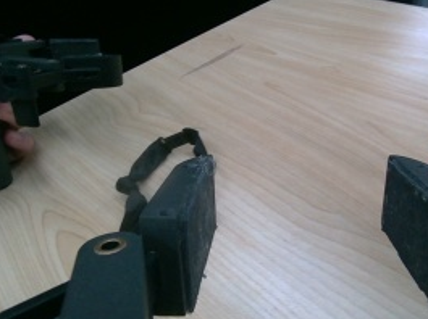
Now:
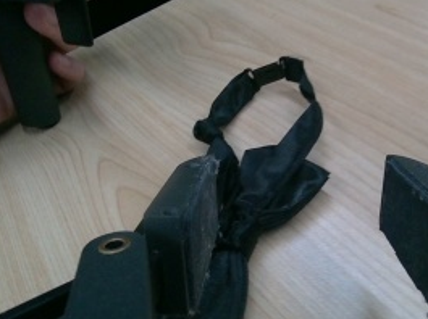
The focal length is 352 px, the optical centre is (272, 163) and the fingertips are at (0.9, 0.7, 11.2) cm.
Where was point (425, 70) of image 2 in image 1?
[291, 132]
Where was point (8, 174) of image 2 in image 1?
out of view
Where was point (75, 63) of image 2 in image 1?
[26, 137]
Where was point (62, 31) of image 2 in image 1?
[15, 117]
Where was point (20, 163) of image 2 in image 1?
out of view
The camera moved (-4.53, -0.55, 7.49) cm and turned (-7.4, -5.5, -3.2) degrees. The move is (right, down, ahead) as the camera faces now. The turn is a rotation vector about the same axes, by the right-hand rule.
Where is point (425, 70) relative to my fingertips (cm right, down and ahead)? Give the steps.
In image 1: (291, 132)
Lens distortion: small
With the camera's turn undone = (291, 132) rotated by (7.4, 5.5, 3.2) degrees = (329, 87)
Parallax in x = 329 − 425 = -96 px
Pixels from centre = 329 − 272 = 57 px
Depth = (focal length × move right − pixels from centre × move ahead) ÷ parallax = (352 × (-4.53) − 57 × 7.49) ÷ (-96) = (-1594.56 − 426.93) ÷ (-96) = -2021.49 ÷ (-96) = 21.1 cm
Right of the camera = (x − centre x) × depth ÷ focal length = (425 − 272) × 21.1 ÷ 352 = 9.2 cm
Down from the camera = (y − centre y) × depth ÷ focal length = (70 − 163) × 21.1 ÷ 352 = -5.6 cm
From the fingertips = (right, down, depth) − fingertips = (9.2, -5.6, 21.1) − (0.9, 0.7, 11.2) = (8.3, -6.3, 9.9) cm
Between the fingers? no
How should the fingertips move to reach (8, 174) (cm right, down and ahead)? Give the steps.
In image 1: out of view, so can't triangulate
Estimated depth ≈ 20.5 cm
Right of the camera = (x − centre x) × depth ÷ focal length = (8 − 272) × 20.5 ÷ 352 = -15.4 cm
Down from the camera = (y − centre y) × depth ÷ focal length = (174 − 163) × 20.5 ÷ 352 = 0.6 cm
From the fingertips = (right, down, depth) − fingertips = (-15.4, 0.6, 20.5) − (0.9, 0.7, 11.2) = (-16.3, -0.1, 9.3) cm
Between the fingers? no
